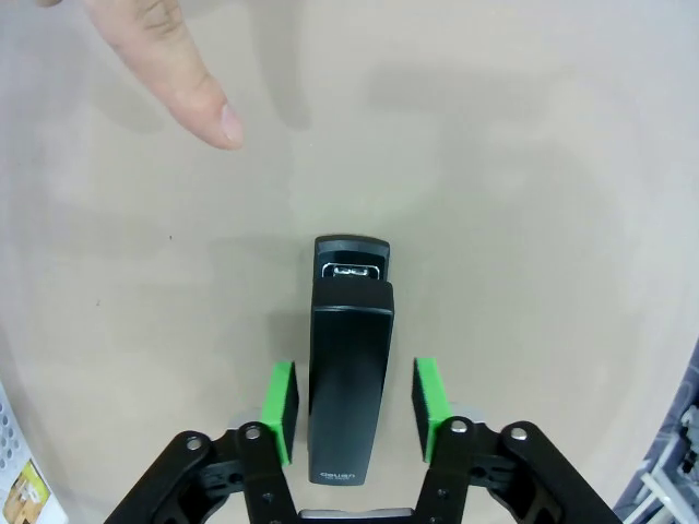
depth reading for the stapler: 14 cm
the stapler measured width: 3 cm
